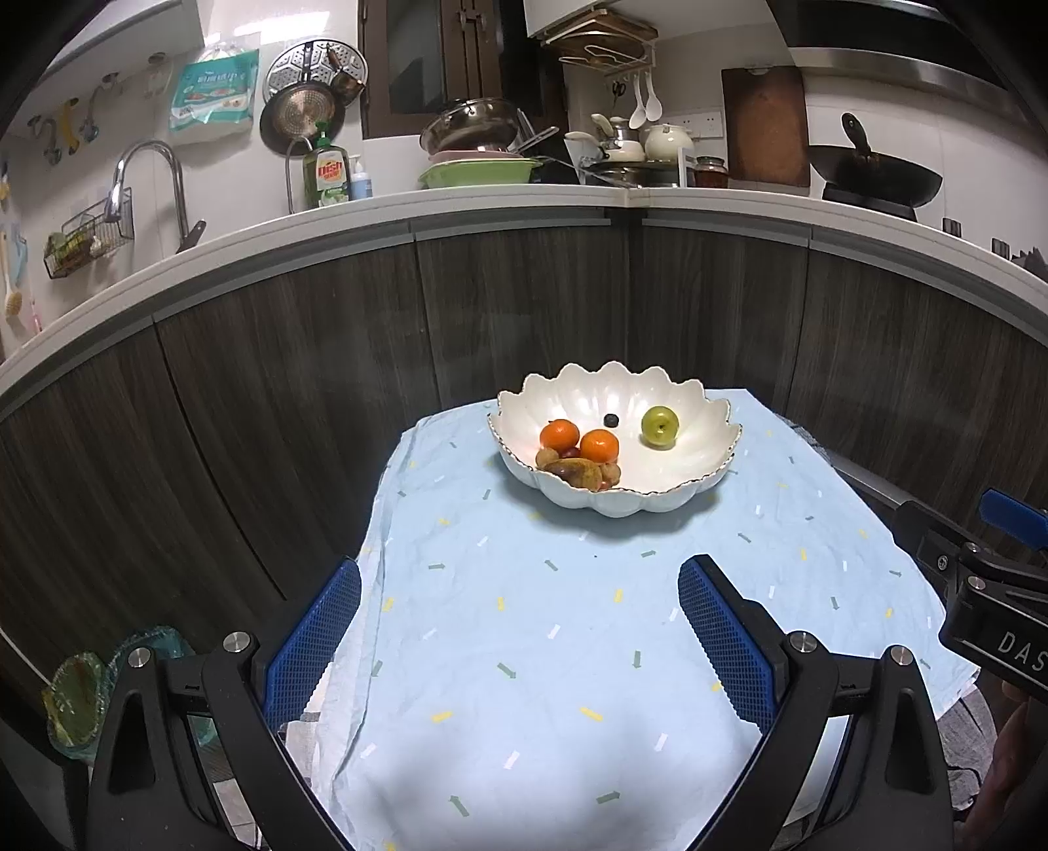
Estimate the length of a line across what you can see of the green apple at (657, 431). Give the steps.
Physical size ~ 5.2 cm
Edge pixels: (654, 448), (664, 406)
Size in pixels = sqrt((664 - 654)**2 + (448 - 406)**2) = 43 px
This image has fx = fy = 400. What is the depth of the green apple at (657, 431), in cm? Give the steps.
Distance = focal length * physical size / size in pixels = 400 * 5.2 / 43 = 48.4 cm
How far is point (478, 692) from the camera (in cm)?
24.2
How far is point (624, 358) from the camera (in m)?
0.864
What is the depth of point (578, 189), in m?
0.599
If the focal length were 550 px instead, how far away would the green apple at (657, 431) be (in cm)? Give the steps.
Distance = focal length * physical size / size in pixels = 550 * 5.2 / 43 = 66.5 cm
